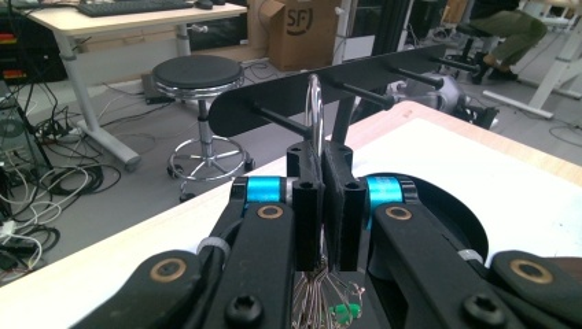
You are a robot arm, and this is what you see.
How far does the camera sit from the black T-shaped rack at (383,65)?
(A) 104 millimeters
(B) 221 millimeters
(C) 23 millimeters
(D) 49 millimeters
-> (B) 221 millimeters
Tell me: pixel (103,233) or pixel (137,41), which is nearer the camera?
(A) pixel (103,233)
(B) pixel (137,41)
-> (A) pixel (103,233)
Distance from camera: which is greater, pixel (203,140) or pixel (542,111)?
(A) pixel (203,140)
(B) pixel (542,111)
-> (B) pixel (542,111)
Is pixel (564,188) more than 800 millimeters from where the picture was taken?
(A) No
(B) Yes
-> (A) No
